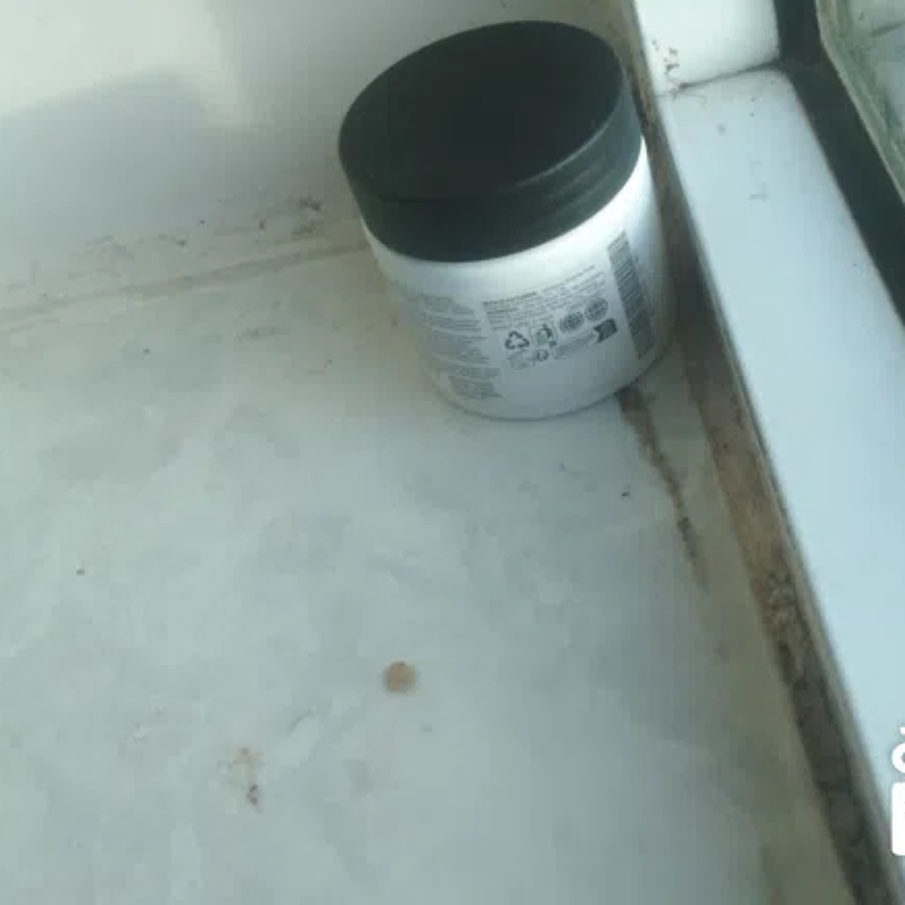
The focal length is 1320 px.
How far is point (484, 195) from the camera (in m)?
0.27
